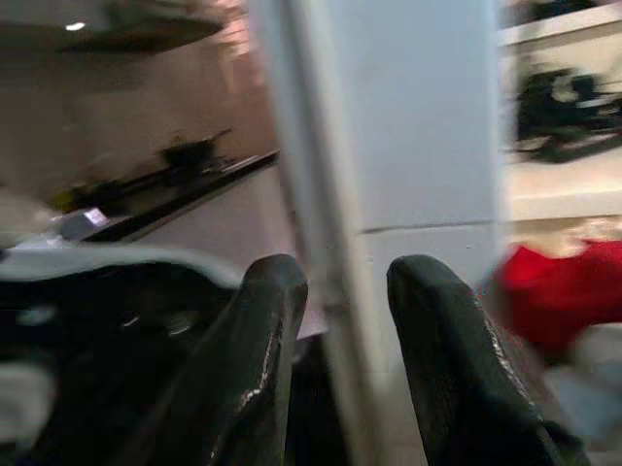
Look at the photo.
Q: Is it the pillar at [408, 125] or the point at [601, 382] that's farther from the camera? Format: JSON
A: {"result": "pillar at [408, 125]"}
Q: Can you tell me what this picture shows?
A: It's a blurry view from between two dark gripper fingers, with a pale tiled pillar or wall edge in the middle, a kitchen-like counter on the left and shelves with assorted items on the right.
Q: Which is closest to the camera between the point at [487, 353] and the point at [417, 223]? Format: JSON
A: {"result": "point at [487, 353]"}
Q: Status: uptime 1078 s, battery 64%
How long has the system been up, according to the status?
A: 1078 s
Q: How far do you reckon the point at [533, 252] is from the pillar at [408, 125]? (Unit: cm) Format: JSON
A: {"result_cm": 15.1}
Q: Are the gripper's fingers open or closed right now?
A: The gripper's fingers are open, with a gap between them.
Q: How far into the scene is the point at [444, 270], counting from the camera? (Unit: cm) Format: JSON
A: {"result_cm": 8.6}
